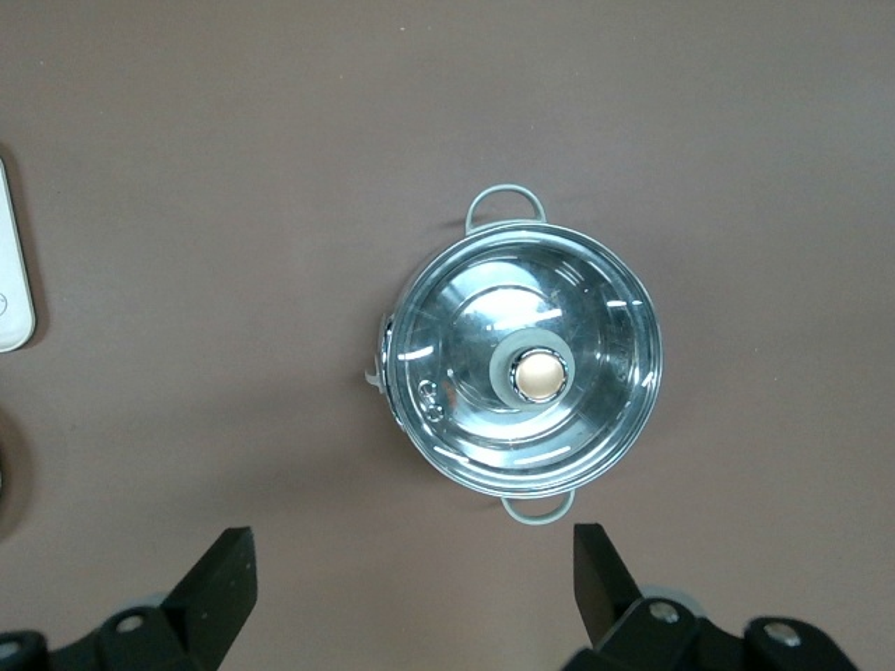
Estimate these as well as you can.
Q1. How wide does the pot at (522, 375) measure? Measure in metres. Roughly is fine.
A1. 0.25m.

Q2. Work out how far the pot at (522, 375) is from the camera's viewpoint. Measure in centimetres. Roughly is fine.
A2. 42cm.

